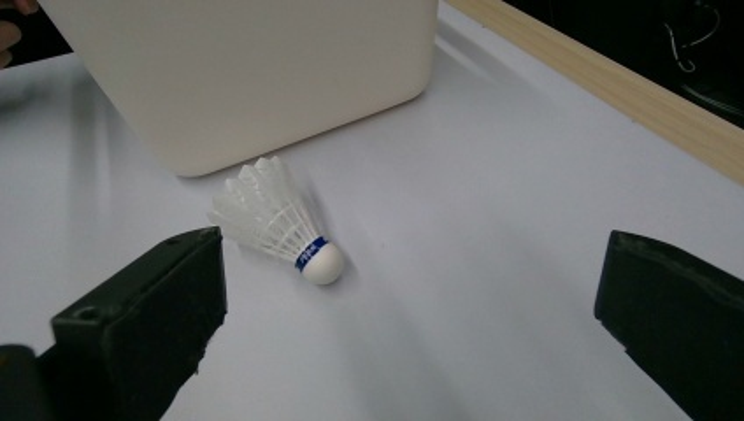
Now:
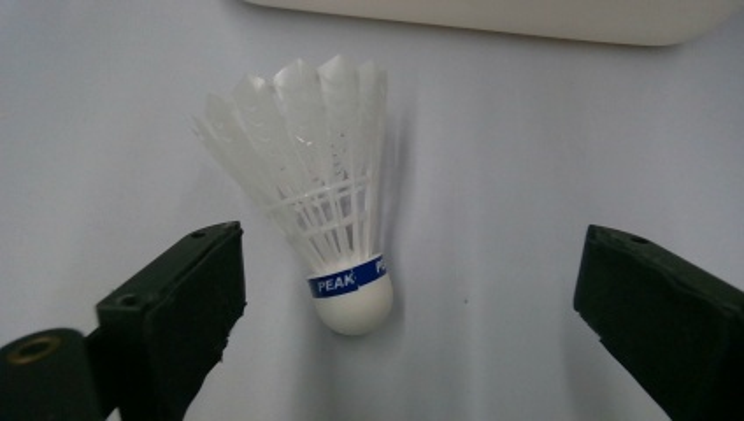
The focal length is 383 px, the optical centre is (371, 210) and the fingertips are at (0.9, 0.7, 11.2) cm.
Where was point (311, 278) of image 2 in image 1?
[295, 261]
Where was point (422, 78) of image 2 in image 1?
[309, 168]
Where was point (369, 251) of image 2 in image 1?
[316, 235]
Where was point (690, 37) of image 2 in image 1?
[425, 84]
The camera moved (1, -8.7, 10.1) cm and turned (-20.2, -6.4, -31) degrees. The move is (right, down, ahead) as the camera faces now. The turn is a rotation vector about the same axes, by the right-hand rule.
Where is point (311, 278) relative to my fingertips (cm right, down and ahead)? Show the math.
In image 1: (295, 261)
Lens distortion: small
Corrected for the turn = (295, 261) rotated by (20.2, 6.4, 31) degrees = (356, 95)
Disparity in y = 95 − 278 = -183 px
Pixels from centre = 95 − 210 = -115 px
Depth = (focal length × move down − pixels from centre × move ahead) / disparity = (383 × (-8.7) − (-115) × 10.1) / (-183) = (-3332.1 − (-1161.5)) / (-183) = -2170.6 / (-183) = 11.9 cm
Right of the camera = (x − centre x) × depth / focal length = (311 − 371) × 11.9 / 383 = -1.9 cm
Down from the camera = (y − centre y) × depth / focal length = (278 − 210) × 11.9 / 383 = 2.1 cm
From the fingertips = (right, down, depth) − fingertips = (-1.9, 2.1, 11.9) − (0.9, 0.7, 11.2) = (-2.8, 1.4, 0.7) cm
Between the fingers? maybe
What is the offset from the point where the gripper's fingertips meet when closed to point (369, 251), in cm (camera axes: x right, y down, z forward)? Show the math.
In image 1: (316, 235)
Lens distortion: small
Corrected for the turn = (316, 235) rotated by (20.2, 6.4, 31) degrees = (388, 82)
Disparity in y = 82 − 251 = -169 px
Pixels from centre = 82 − 210 = -128 px
Depth = (focal length × move down − pixels from centre × move ahead) / disparity = (383 × (-8.7) − (-128) × 10.1) / (-169) = (-3332.1 − (-1292.8)) / (-169) = -2039.3 / (-169) = 12.1 cm
Right of the camera = (x − centre x) × depth / focal length = (369 − 371) × 12.1 / 383 = -0.1 cm
Down from the camera = (y − centre y) × depth / focal length = (251 − 210) × 12.1 / 383 = 1.3 cm
From the fingertips = (right, down, depth) − fingertips = (-0.1, 1.3, 12.1) − (0.9, 0.7, 11.2) = (-1.0, 0.6, 0.9) cm
Between the fingers? maybe
